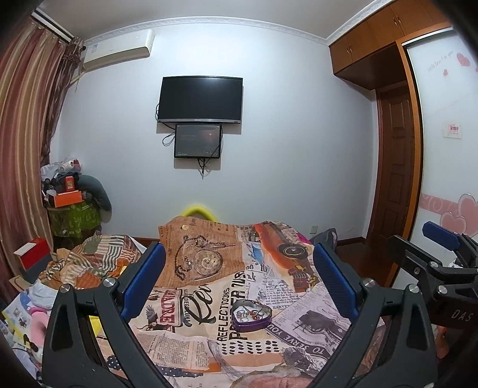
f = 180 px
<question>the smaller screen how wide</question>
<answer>The physical width of the smaller screen comes out to 384 millimeters.</answer>
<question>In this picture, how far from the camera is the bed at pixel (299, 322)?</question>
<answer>In this image, the depth of the bed is roughly 350 millimeters.</answer>
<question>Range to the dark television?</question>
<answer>Along the camera's viewing axis, the dark television is 1397 millimeters out.</answer>
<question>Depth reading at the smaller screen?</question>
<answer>The camera sees the smaller screen at a depth of 1456 millimeters.</answer>
